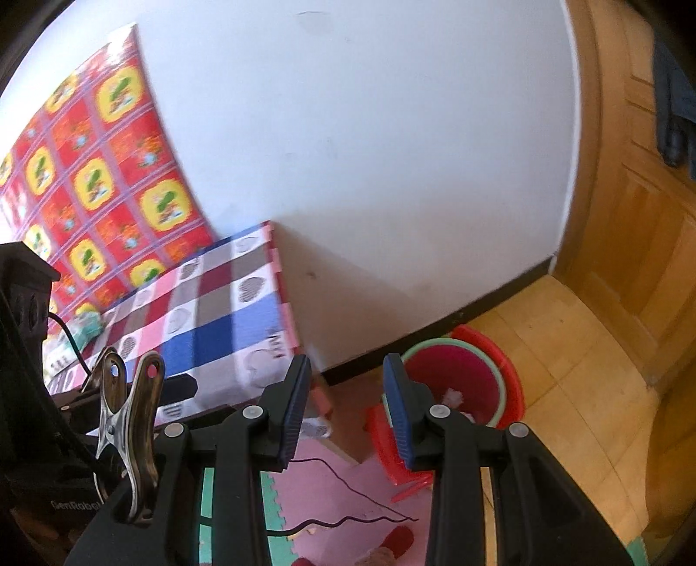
Estimate depth: the surface at [484, 399]. [inches] 21.7
Estimate depth: the surface at [375, 102]. [inches] 18.9
Estimate depth: the surface at [570, 239]. [inches] 39.7
Estimate depth: the surface at [428, 280]. [inches] 35.0
Estimate depth: the surface at [421, 218]. [inches] 28.4
Estimate depth: the surface at [296, 306]. [inches] 30.5
Give me the range from the camera to the surface at [209, 367]. [inches] 12.2
Find the real distance, not the image one, between the surface at [428, 280] and the surface at [570, 239]. [inches] 35.6
